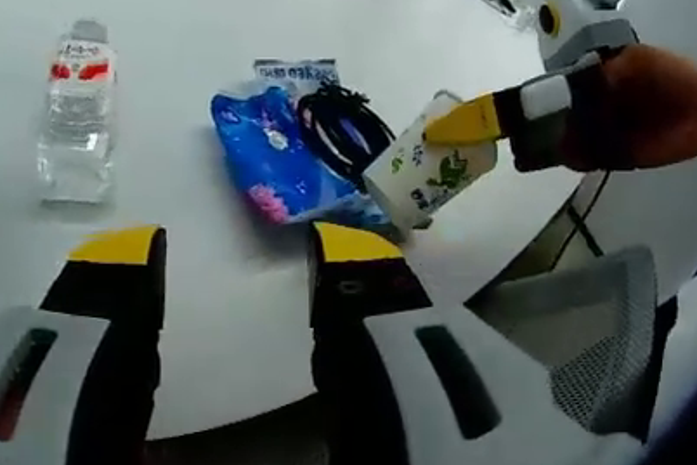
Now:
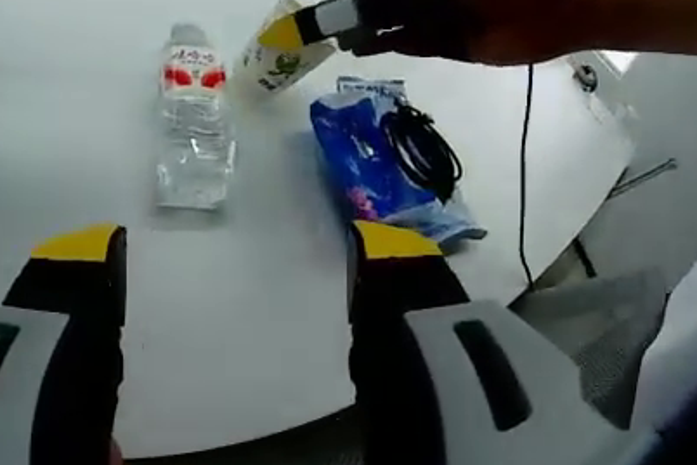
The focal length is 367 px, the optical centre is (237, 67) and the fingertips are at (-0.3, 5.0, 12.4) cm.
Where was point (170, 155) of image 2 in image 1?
[52, 149]
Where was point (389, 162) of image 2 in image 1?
[306, 151]
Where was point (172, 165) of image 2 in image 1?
[53, 159]
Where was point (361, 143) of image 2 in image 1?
[273, 133]
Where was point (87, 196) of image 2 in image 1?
out of view
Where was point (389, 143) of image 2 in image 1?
[306, 129]
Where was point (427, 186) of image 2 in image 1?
[348, 176]
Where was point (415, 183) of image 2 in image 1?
[337, 173]
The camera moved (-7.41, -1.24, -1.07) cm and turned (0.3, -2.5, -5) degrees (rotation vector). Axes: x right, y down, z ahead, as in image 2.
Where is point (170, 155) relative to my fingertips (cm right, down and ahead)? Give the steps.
Same point in image 1: (52, 149)
Lens distortion: too large to triangulate
Depth ≈ 23.5 cm
Right of the camera ≈ -4.4 cm
Down from the camera ≈ 5.8 cm
From the fingertips = (right, down, depth) - fingertips = (-4.4, 5.8, 23.5) - (-0.3, 5.0, 12.4) = (-4.1, 0.8, 11.1) cm
Would closing now pinch that exact spot? no
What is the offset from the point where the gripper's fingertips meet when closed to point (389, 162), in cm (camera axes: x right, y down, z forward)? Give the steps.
Same point in image 1: (306, 151)
Lens distortion: too large to triangulate
Depth ≈ 29.6 cm
Right of the camera ≈ 13.4 cm
Down from the camera ≈ 8.3 cm
From the fingertips = (right, down, depth) - fingertips = (13.4, 8.3, 29.6) - (-0.3, 5.0, 12.4) = (13.7, 3.3, 17.2) cm
Would closing now pinch that exact spot? no
